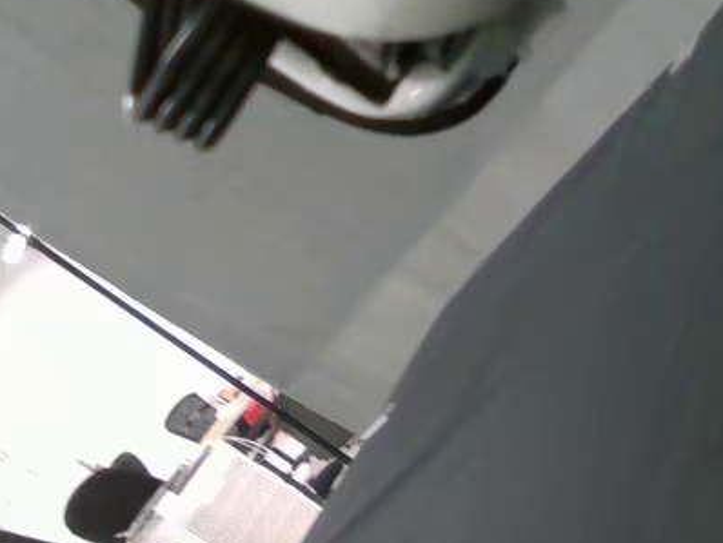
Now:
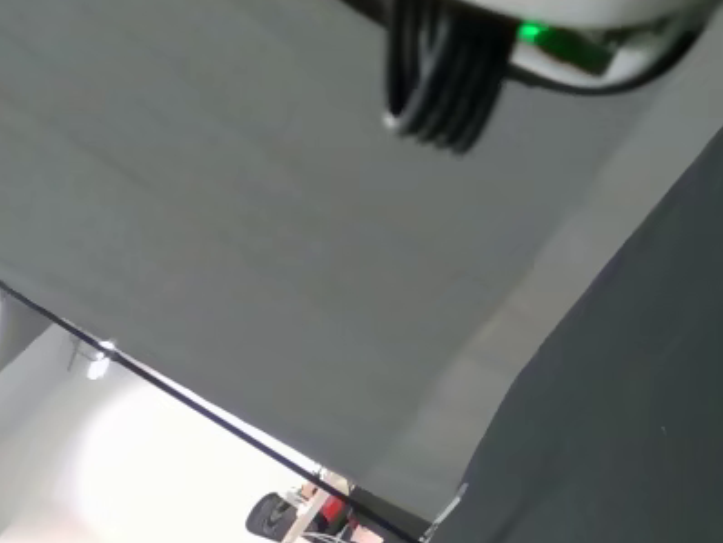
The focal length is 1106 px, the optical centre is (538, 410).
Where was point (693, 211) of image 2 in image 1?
[628, 156]
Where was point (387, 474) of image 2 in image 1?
[313, 384]
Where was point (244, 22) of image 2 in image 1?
out of view
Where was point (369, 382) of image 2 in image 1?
[299, 290]
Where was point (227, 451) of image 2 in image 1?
[148, 348]
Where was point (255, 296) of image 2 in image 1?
[185, 195]
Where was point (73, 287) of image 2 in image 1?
out of view
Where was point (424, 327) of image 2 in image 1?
[358, 240]
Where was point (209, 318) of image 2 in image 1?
[137, 214]
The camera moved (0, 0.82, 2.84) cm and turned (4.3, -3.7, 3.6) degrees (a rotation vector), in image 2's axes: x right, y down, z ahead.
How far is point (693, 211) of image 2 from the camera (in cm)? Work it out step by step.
Same point in image 1: (628, 156)
Lens distortion: small
Without the rotation = (628, 156) rotated by (-4.3, 3.7, -3.6) degrees = (685, 233)
Parallax in y = 233 − 211 = 22 px
Pixels from centre = 233 − 410 = -177 px
Depth = (focal length × move down − pixels from centre × move ahead) ÷ parallax = (1106 × 0.82 − (-177) × 2.84) ÷ 22 = (906.92 − (-502.68)) ÷ 22 = 1409.6 ÷ 22 = 64.1 cm
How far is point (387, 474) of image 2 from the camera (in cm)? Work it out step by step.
Same point in image 1: (313, 384)
Lens distortion: small
Without the rotation = (313, 384) rotated by (-4.3, 3.7, -3.6) degrees = (388, 479)
Parallax in y = 479 − 474 = 5 px, too small to triangulate
Depth by eye ≈ 221.0 cm
